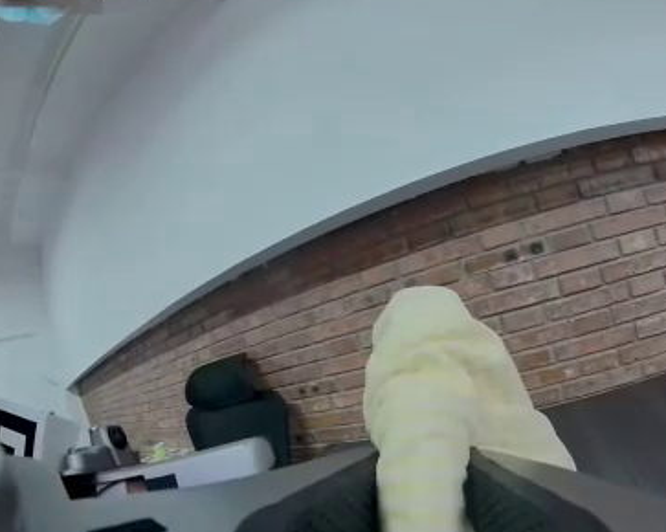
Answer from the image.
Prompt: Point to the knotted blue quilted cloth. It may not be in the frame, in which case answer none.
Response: none

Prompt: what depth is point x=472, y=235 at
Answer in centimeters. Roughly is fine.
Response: around 66 centimeters

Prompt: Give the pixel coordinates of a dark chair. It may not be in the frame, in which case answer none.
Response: x=237, y=402

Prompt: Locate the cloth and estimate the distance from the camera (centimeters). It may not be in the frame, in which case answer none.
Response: x=433, y=391, 9 centimeters

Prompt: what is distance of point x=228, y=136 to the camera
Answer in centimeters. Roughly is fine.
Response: around 95 centimeters

